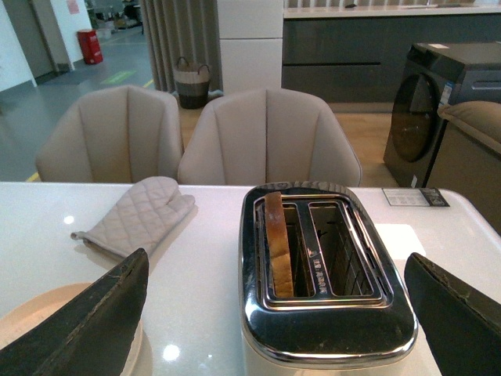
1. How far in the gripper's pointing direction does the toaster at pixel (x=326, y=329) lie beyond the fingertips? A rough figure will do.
8 cm
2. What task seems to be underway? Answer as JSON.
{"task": "handling bread at the toaster, either putting it in or taking it out"}
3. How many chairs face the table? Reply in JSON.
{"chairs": 2}
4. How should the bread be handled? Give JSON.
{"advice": "Grip it gently by its exposed top edge and move it straight up or down, without squeezing it or touching the metal, which may be hot."}
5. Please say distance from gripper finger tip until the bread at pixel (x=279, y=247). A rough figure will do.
21 cm
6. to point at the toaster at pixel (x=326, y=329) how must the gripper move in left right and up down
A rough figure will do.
5 cm to the right, 15 cm down
